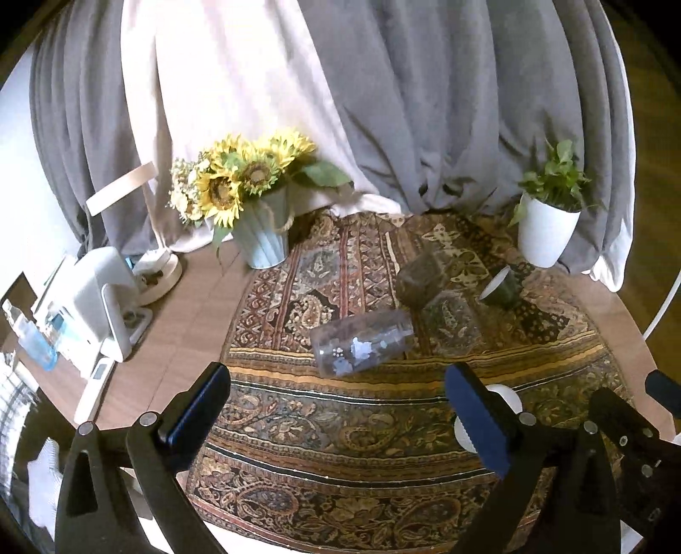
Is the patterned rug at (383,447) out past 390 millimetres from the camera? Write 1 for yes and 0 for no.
0

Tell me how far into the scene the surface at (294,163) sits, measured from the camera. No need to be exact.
Estimated at 487 millimetres.

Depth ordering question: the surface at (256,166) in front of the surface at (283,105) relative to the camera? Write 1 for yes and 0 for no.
1

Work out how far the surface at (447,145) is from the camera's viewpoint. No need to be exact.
Looks like 452 millimetres.

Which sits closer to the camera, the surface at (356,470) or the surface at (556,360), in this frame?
Looks like the surface at (356,470).

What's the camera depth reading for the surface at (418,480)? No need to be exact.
Somewhere near 215 millimetres.

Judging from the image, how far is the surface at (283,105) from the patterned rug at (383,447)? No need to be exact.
Straight line: 593 millimetres.

